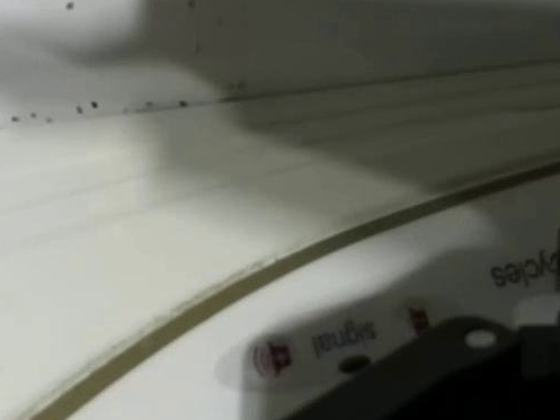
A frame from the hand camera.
The depth of pixel (29, 8) is 6.1 inches.
The distance between the lens and pixel (219, 380) is 6.2 inches.
Pixel (219, 380) lies at a distance from pixel (321, 15) of about 2.9 inches.
In the depth comparison of pixel (442, 376) and pixel (321, 15), the closer one is pixel (442, 376).
Seen from the camera, pixel (141, 348) lies at a depth of 6.3 inches.
Judging by eye, pixel (1, 328) is 6.2 inches from the camera.
Pixel (87, 328) has a depth from the camera of 6.3 inches.
